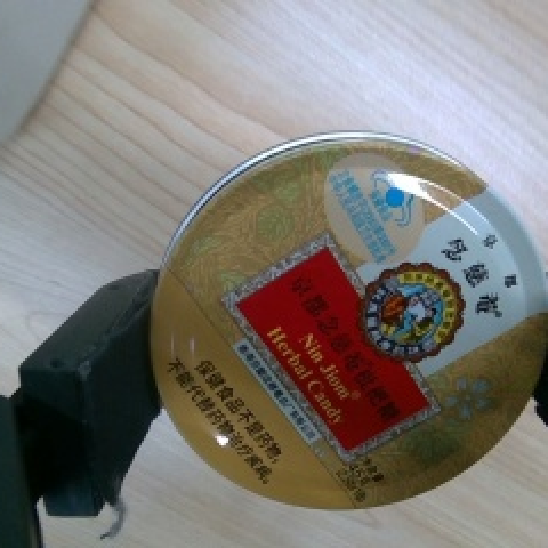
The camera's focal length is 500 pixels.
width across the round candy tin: 2.3 in
